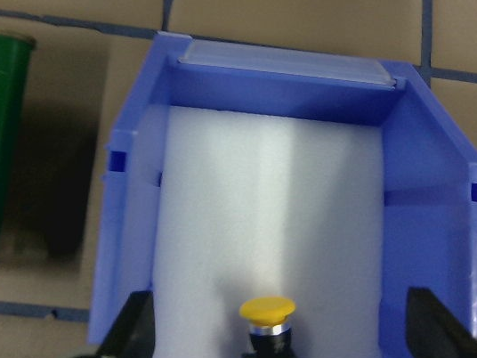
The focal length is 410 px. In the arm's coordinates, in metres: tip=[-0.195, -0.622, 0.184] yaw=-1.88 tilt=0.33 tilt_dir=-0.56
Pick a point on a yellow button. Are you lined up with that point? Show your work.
Yellow button: pixel (268, 310)
Going straight down, the gripper lands at: (247, 269)
Offset right in the picture ≈ 0.012 m
Offset up in the picture ≈ -0.025 m
Picture right, in the arm's axes = (cos(yaw), sin(yaw)) = (cos(-1.88), sin(-1.88)) = (-0.304, -0.953)
Picture up, in the arm's axes = (-sin(yaw), cos(yaw)) = (0.953, -0.304)
Move = offset right × picture right + offset up × picture up = 0.012 × (-0.304, -0.953) + (-0.025) × (0.953, -0.304) = (-0.027, -0.004) m
Goal = tip + move = (-0.195, -0.622) + (-0.027, -0.004) = (-0.222, -0.626) m
Length of the move = √((-0.027)² + (-0.004)²) = 0.027 m
Lined up (within 0.02 m)? 0.027 ≥ 0.02, so no
